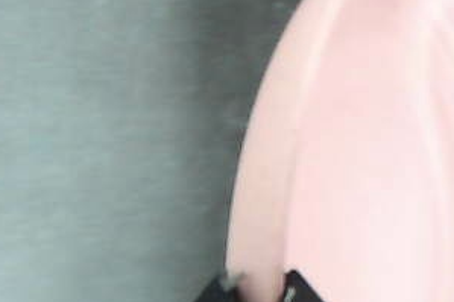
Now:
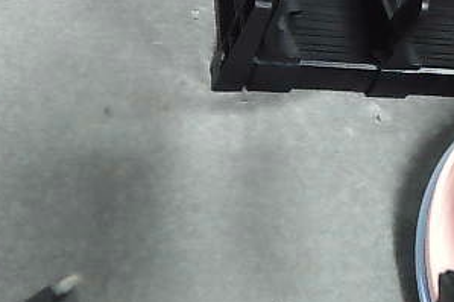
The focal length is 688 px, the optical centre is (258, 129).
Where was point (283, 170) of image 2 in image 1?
out of view
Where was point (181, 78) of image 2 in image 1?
out of view
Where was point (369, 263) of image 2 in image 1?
out of view
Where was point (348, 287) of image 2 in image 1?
out of view
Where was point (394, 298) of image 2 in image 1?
out of view
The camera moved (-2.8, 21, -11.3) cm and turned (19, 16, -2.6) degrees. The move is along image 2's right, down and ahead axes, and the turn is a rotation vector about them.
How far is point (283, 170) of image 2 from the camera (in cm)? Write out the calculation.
In image 1: out of view, so can't triangulate
Depth by eye: about 34.6 cm
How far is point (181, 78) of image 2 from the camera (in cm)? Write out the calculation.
In image 1: out of view, so can't triangulate
Depth by eye: about 35.1 cm
